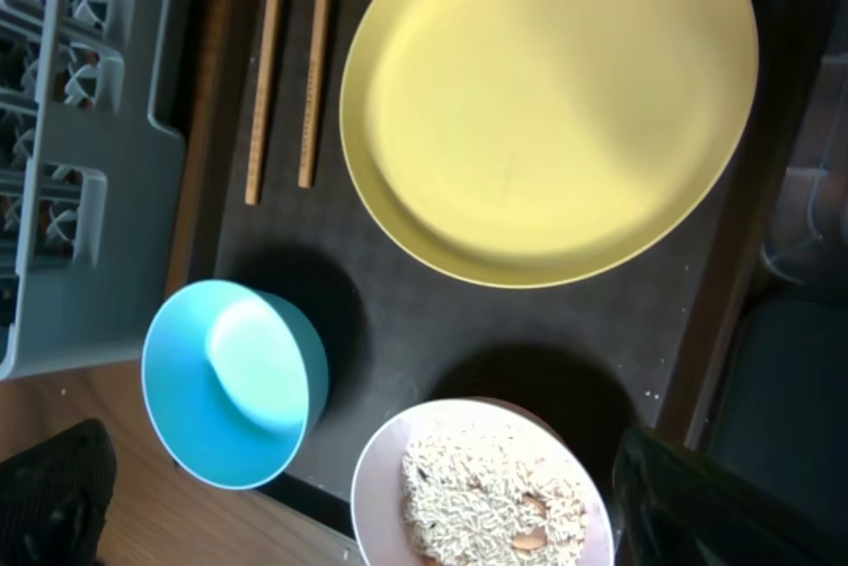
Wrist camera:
Sideways direction for the yellow plate at [545, 115] to reach alignment with the gripper, in image terms: left.
To reach the yellow plate at [545, 115], the white bowl at [379, 485] would have to move horizontally in the image, toward the right.
Looking at the image, the yellow plate at [545, 115] is positioned relative to the white bowl at [379, 485] in this vertical direction: up.
